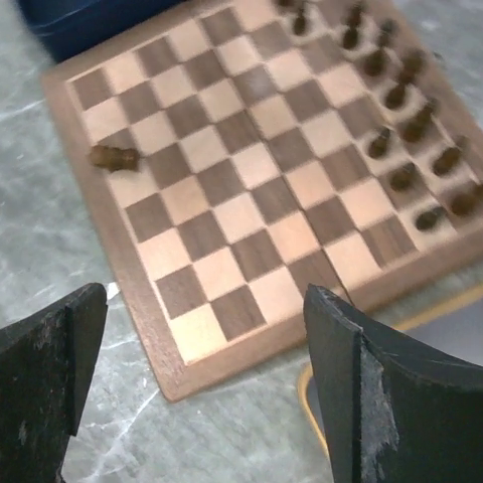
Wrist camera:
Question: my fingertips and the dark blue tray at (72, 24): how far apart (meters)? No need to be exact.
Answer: 0.29

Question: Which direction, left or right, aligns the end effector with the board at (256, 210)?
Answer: right

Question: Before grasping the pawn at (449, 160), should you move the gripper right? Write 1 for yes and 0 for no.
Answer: 1

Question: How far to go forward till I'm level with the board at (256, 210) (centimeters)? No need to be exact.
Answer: 14

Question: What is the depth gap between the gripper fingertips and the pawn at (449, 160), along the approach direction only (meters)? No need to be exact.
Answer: 0.15

